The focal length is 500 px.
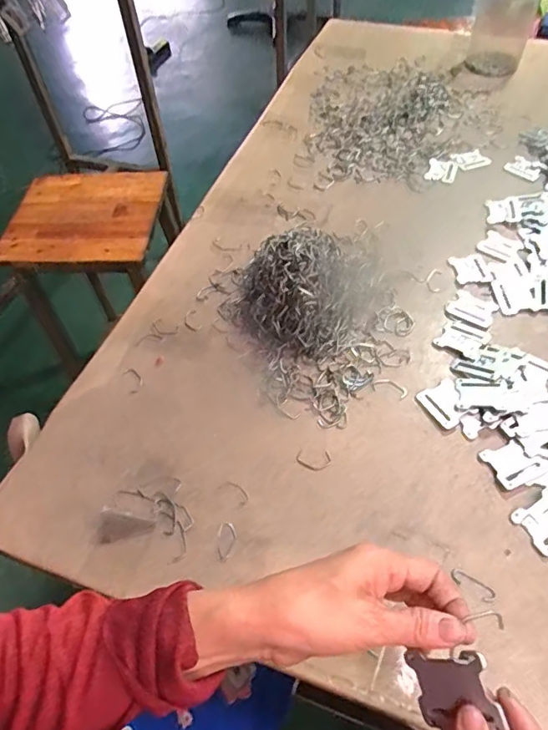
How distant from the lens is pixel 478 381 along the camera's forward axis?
531mm

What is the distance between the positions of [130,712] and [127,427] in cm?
28.1

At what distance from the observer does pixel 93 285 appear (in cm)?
173.1

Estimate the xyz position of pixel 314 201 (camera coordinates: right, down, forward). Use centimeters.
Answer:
(6.0, -24.2, 73.6)

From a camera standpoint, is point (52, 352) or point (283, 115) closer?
point (283, 115)

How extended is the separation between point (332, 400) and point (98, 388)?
26.0cm

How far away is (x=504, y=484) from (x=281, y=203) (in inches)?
19.38

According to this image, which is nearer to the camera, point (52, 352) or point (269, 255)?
point (269, 255)

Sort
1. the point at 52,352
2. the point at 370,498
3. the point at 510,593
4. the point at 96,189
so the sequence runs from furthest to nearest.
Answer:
the point at 52,352
the point at 96,189
the point at 370,498
the point at 510,593

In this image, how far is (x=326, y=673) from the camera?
38.8cm

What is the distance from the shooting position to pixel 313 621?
26.9cm

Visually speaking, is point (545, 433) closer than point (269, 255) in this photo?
Yes

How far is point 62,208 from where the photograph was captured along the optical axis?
1.04 metres

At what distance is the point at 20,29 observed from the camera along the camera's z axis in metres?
1.12

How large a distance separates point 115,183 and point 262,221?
51.1 cm

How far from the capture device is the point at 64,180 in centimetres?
107.1

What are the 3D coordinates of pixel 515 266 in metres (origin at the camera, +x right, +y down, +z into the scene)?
(0.309, -0.125, 0.634)

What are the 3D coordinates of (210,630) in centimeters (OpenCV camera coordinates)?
(-3.6, 15.1, 28.2)

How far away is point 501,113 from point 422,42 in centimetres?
30.7

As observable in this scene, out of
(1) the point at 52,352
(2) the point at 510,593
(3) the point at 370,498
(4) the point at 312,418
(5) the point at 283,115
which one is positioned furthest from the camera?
(1) the point at 52,352

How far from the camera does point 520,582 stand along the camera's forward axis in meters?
0.42

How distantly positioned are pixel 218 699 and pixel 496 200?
2.357ft
